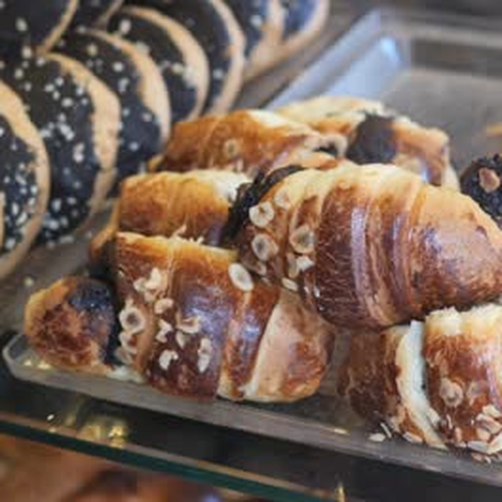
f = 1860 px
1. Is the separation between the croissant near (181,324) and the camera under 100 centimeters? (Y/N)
Y
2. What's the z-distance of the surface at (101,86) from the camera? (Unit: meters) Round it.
Its depth is about 0.96 meters.
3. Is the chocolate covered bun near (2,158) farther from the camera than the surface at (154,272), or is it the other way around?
It's the chocolate covered bun near (2,158).
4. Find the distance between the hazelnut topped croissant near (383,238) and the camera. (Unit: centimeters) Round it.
72 centimeters.
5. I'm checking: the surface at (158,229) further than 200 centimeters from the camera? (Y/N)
N
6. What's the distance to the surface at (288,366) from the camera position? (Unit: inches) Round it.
It's roughly 30 inches from the lens.
